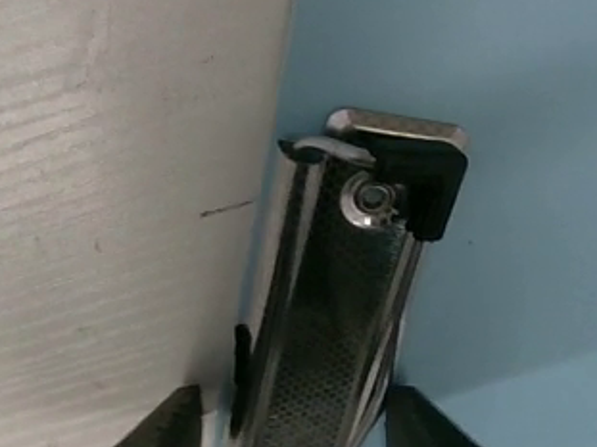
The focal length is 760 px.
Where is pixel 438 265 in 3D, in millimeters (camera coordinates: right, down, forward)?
(25, 8, 132)

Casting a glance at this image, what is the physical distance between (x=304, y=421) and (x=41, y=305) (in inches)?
2.10

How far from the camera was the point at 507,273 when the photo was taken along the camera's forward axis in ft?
0.446

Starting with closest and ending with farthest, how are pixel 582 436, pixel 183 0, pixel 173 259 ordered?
pixel 183 0, pixel 173 259, pixel 582 436

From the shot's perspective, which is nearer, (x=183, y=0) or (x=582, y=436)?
(x=183, y=0)

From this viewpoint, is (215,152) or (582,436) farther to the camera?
(582,436)

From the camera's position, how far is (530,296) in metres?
0.139

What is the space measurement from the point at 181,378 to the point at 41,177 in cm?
4.7

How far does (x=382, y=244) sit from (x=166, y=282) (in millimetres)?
38

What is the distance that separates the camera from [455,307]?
0.453ft

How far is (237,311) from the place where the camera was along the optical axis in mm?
136

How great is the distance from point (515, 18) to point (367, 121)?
0.085ft

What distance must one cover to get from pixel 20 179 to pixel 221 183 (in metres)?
0.032

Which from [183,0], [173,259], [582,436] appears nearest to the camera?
[183,0]

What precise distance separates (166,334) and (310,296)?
0.029 metres

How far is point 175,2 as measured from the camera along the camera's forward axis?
108 millimetres

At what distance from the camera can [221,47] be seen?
11.2 centimetres

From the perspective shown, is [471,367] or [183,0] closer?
[183,0]

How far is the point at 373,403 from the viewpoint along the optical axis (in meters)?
0.144

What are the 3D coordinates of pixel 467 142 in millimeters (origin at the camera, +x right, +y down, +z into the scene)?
(27, -13, 121)

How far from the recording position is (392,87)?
116 mm

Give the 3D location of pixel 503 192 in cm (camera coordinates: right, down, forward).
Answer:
(3.4, -0.5, 12.7)

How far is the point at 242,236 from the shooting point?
12.8 cm
